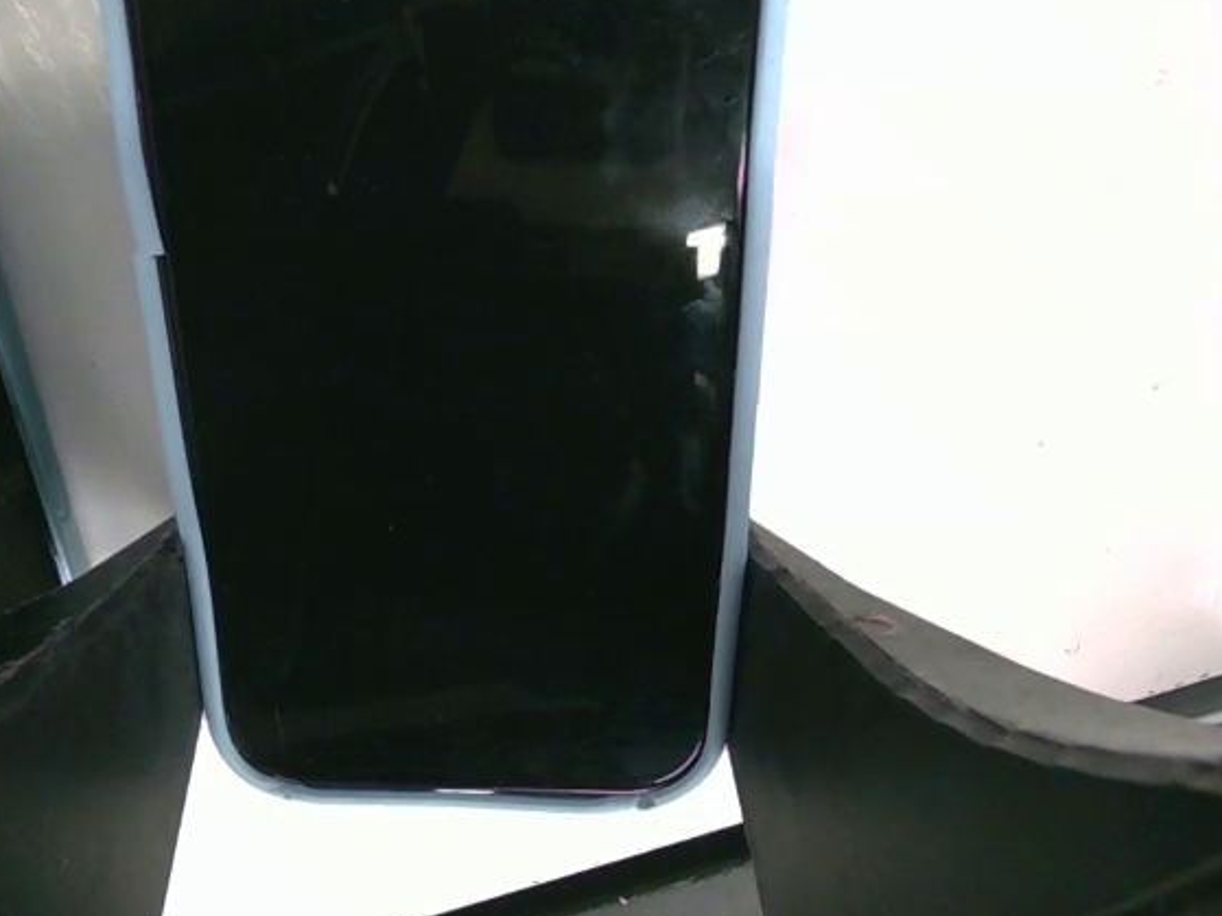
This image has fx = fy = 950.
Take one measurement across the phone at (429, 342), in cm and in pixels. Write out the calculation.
True span ≈ 7.6 cm
Opposite edges: (156, 342), (757, 342)
Apparent span = 757 - 156 = 601 px
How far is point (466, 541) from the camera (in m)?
0.126
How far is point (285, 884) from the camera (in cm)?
20.5
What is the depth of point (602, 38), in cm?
10.6
